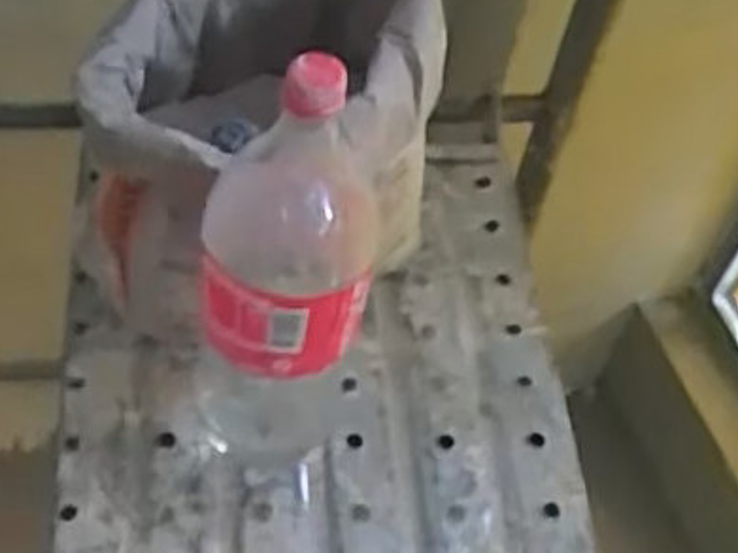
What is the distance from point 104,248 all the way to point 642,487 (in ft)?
3.54

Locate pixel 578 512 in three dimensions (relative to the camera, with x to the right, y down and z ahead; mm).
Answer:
(146, 166, 837)

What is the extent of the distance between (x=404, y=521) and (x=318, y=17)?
0.36m

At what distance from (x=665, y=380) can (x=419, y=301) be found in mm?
845

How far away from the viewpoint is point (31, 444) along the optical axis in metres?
1.54

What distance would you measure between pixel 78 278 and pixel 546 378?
1.214 feet

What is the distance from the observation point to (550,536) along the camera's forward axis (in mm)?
826

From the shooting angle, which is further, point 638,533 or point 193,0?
point 638,533

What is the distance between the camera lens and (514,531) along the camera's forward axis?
2.702ft

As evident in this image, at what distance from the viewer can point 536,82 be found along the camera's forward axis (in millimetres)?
1055

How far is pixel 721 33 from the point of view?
1372 millimetres

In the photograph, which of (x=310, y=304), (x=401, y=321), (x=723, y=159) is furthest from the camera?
(x=723, y=159)

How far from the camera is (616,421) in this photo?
174.8cm

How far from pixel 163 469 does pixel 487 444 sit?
0.24m

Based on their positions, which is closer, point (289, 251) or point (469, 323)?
point (289, 251)

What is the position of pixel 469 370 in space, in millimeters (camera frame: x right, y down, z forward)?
(76, 72, 903)

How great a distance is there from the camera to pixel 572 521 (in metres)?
0.83

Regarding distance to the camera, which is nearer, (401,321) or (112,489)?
(112,489)

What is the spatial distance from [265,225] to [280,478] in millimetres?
193

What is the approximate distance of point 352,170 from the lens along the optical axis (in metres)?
0.65

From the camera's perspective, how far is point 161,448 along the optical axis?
83.9cm

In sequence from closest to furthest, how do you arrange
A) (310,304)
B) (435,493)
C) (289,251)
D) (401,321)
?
(310,304)
(289,251)
(435,493)
(401,321)

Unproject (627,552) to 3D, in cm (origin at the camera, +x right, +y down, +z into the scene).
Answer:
(36.5, 39.2, 169.5)
